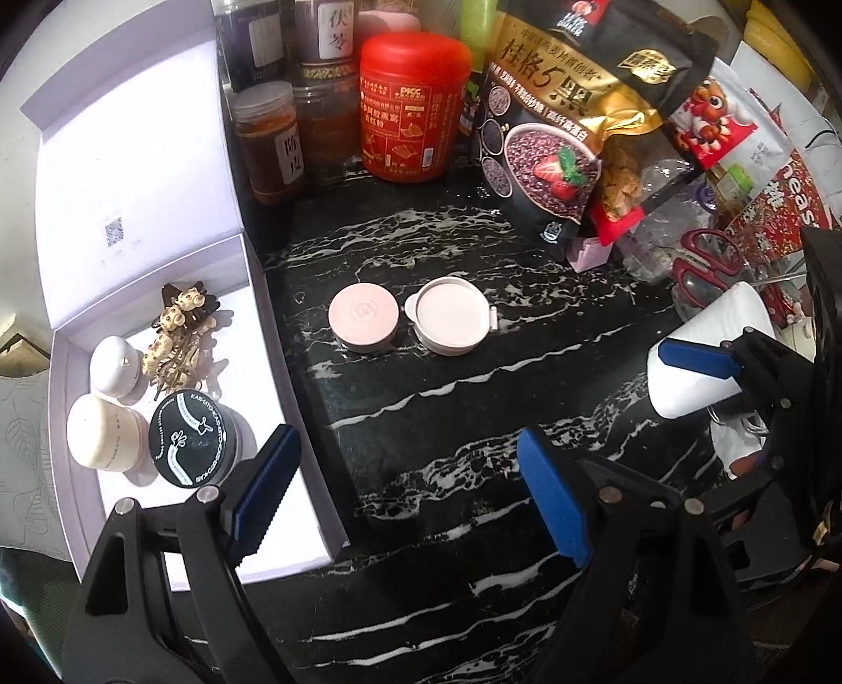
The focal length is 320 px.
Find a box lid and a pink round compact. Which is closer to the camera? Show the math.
Box lid: pixel (162, 202), depth ≈ 17.6 cm
Pink round compact: pixel (363, 312), depth ≈ 22.9 cm
Compare the depths: 17.6 < 22.9
Answer: box lid
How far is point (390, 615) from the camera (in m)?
0.161
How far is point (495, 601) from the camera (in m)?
0.169
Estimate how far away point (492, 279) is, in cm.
27.7
